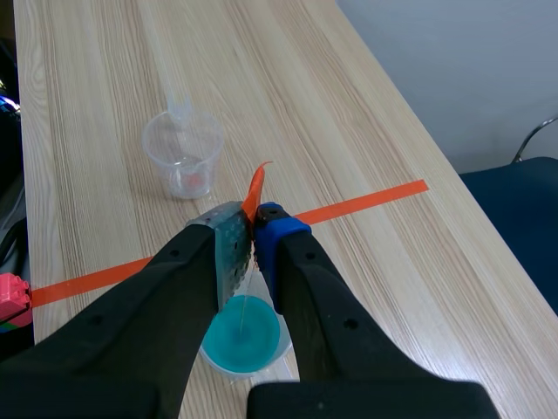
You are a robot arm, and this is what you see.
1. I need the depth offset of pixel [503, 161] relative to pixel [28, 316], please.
The depth gap between pixel [28, 316] and the farther pixel [503, 161] is 77.4 centimetres.
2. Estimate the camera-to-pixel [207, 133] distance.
The range from the camera to pixel [207, 133] is 43.6 centimetres.
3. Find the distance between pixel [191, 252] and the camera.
Pixel [191, 252] sits 9.2 centimetres from the camera.
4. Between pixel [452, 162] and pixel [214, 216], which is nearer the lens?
Of pixel [214, 216] and pixel [452, 162], nearest the camera position is pixel [214, 216].
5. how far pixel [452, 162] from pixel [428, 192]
The estimated distance from pixel [428, 192] to pixel [452, 162] is 80.6 centimetres.
